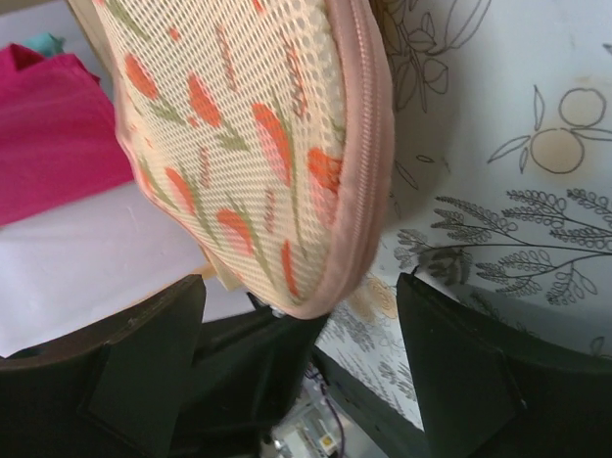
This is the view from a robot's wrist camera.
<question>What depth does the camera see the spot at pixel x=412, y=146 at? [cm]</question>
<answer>12.4 cm</answer>
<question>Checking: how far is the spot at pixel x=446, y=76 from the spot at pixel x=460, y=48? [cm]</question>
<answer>0.9 cm</answer>
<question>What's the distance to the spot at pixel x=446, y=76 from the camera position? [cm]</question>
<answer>9.9 cm</answer>
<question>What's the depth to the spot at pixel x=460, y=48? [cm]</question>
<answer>9.1 cm</answer>
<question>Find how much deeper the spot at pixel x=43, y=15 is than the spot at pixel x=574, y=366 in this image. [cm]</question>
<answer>56.5 cm</answer>
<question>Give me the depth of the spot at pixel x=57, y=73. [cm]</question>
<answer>45.0 cm</answer>
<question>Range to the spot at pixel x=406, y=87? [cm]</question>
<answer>11.3 cm</answer>
